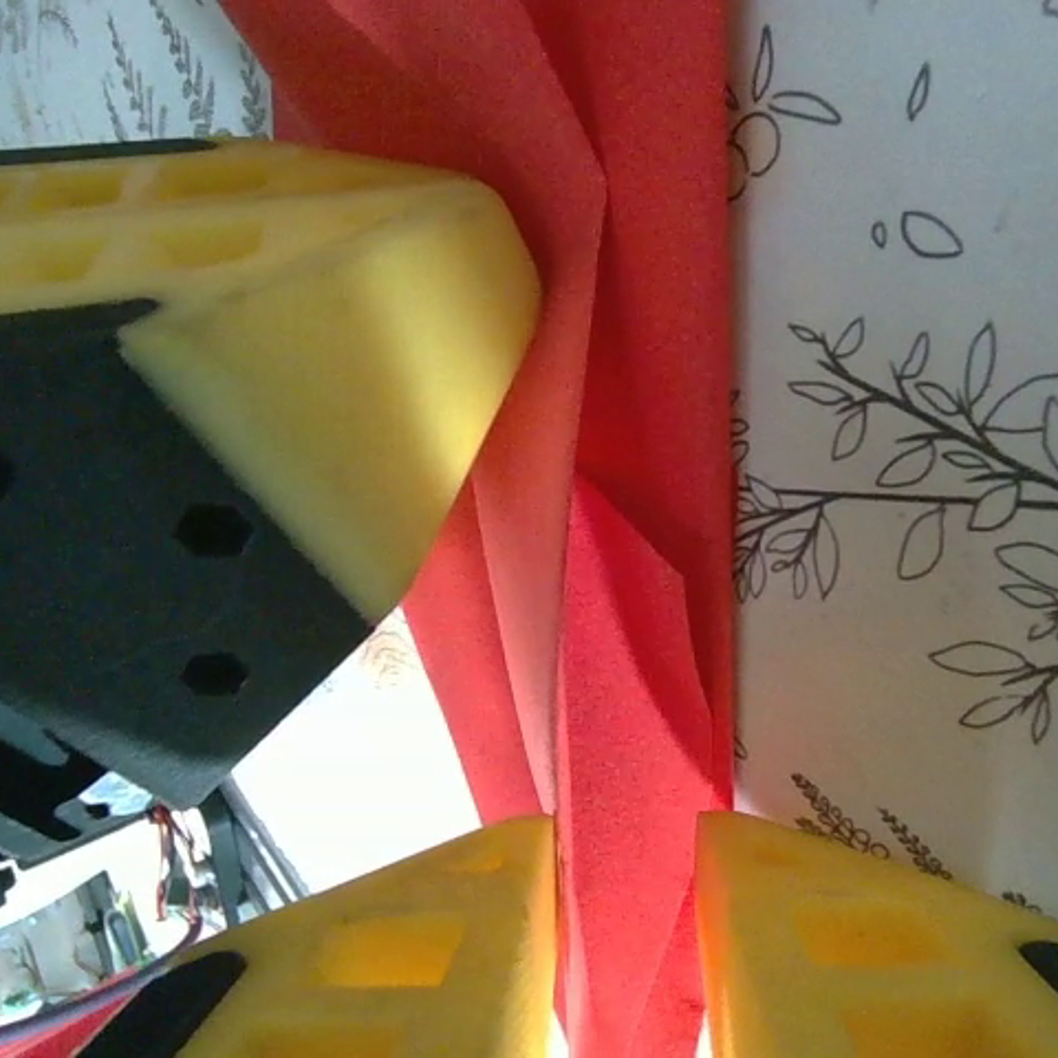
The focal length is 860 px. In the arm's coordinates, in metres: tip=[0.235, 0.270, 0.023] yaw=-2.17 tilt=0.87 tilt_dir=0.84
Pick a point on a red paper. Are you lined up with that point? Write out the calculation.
Red paper: pixel (633, 662)
Spot straight below the gripper: (664, 834)
Error right in the image ≈ -0.007 m
Error up in the image ≈ 0.019 m
Image right, in the arm's axes = (cos(yaw), sin(yaw)) = (cos(-2.17), sin(-2.17)) = (-0.564, -0.826)
Image up, in the arm's axes = (-sin(yaw), cos(yaw)) = (0.826, -0.564)
Move = error right × image right + error up × image up = -0.007 × (-0.564, -0.826) + 0.019 × (0.826, -0.564) = (0.020, -0.005) m
Goal = tip + move = (0.235, 0.270) + (0.020, -0.005) = (0.255, 0.265) m
Length of the move = √(0.020² + (-0.005)²) = 0.021 m
Lined up (within 0.02 m)? 0.021 ≥ 0.02, so no
